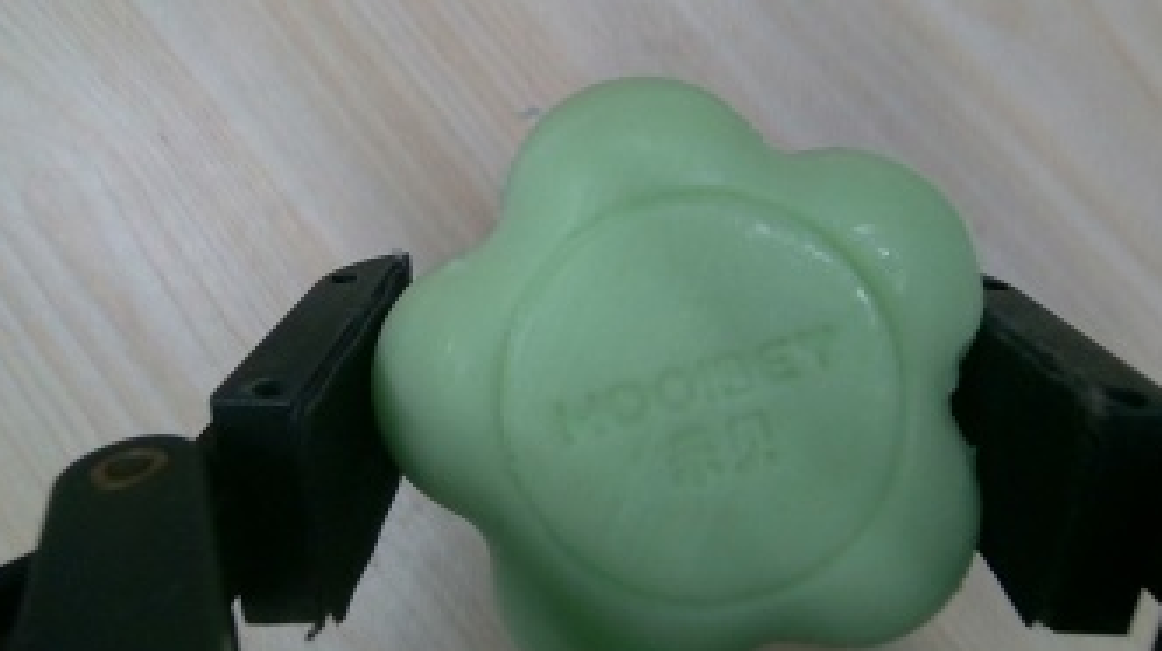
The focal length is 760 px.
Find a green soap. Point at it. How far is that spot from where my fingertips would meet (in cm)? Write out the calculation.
Where the fingertips would meet: pixel (640, 292), depth: about 11.2 cm
Green soap: pixel (666, 372), depth: about 6.7 cm
Forward = object depth - fingertip depth = 6.7 - 11.2 = -4.5 cm
Right of the fingertips: about -0.1 cm
Down from the fingertips: about 0.4 cm
Total distance = sqrt(forward^2 + right^2 + down^2) = sqrt((-4.5)^2 + (-0.1)^2 + 0.4^2) = 4.5 cm
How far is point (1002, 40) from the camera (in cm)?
14.9
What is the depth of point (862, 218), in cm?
7.1
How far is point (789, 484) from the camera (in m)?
0.068
